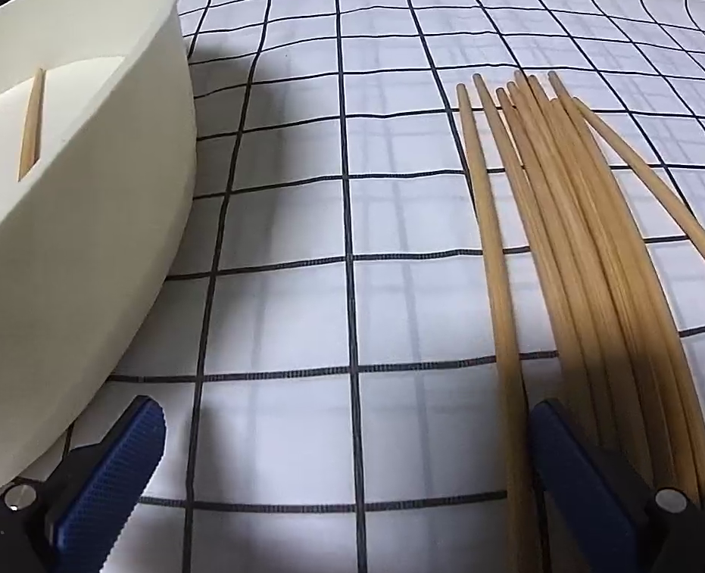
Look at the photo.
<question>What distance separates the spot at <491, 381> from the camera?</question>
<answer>126 mm</answer>
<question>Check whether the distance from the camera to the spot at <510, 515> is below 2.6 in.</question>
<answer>Nope</answer>
